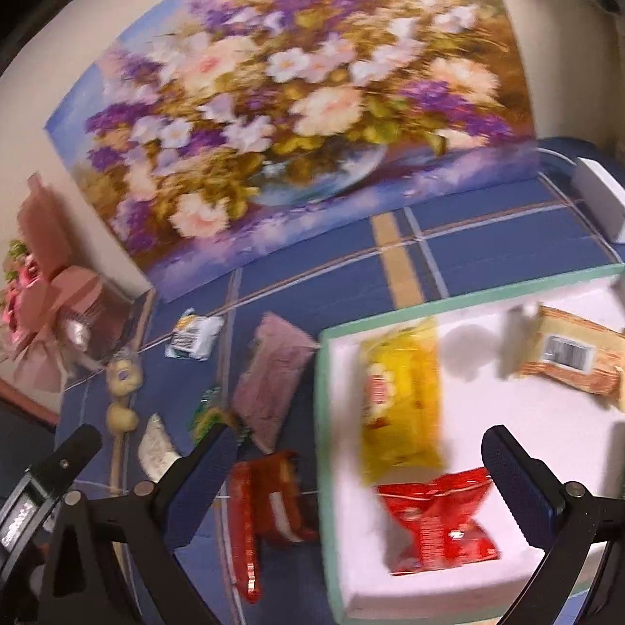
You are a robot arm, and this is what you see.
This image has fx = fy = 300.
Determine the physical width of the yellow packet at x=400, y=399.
I'd put it at 5.1 centimeters.
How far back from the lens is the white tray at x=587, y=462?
Maybe 15.0 centimeters.
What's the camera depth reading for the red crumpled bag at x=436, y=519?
Depth: 13.2 centimeters.
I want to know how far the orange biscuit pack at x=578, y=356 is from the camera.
Roughly 15.8 centimeters from the viewpoint.
